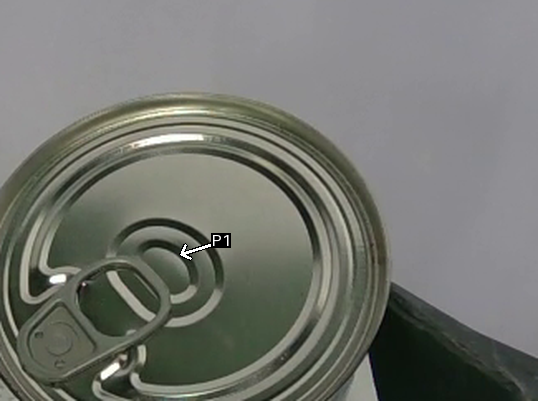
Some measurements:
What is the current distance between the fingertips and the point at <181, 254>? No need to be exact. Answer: 0.02m
